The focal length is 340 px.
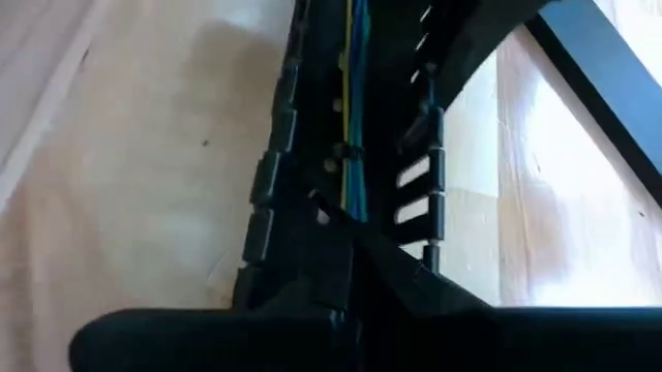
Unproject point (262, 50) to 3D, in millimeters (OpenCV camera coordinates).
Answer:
(-30, -59, 145)

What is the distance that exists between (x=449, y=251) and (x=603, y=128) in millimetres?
124

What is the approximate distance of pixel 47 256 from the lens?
10.4 centimetres

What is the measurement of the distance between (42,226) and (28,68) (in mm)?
59

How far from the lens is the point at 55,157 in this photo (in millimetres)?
113

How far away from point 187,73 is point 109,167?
0.154ft

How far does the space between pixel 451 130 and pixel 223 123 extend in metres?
0.10

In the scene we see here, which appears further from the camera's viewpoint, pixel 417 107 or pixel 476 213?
pixel 476 213

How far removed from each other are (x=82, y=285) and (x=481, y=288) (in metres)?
0.14

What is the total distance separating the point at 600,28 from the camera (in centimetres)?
19.7

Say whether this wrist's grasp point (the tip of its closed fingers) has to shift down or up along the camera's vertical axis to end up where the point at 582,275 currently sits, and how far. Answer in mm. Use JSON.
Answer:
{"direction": "down", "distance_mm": 22}

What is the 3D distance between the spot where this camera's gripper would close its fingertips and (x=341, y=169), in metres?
0.03

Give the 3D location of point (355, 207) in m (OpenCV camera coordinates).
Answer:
(0.008, 0.007, 0.111)

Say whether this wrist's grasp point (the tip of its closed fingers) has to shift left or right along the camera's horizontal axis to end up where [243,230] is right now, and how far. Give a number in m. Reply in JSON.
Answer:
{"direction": "left", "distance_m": 0.042}

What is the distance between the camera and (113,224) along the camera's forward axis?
0.11m

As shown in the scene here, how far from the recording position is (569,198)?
0.533 ft

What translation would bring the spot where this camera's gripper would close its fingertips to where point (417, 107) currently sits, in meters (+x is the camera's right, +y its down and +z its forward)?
(0.019, -0.045, 0.004)

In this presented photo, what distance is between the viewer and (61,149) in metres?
0.11

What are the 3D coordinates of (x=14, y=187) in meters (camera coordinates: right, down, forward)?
(-0.102, 0.000, 0.108)

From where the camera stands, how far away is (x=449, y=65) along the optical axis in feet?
0.35

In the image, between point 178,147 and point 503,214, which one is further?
point 503,214

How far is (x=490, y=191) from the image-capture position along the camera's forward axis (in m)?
0.15

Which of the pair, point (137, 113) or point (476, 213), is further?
point (476, 213)

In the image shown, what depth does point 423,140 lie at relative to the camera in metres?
0.11

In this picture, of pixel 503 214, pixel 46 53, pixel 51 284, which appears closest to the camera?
pixel 51 284

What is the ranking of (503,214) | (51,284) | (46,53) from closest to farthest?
(51,284), (46,53), (503,214)

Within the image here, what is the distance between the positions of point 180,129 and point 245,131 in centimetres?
2.4
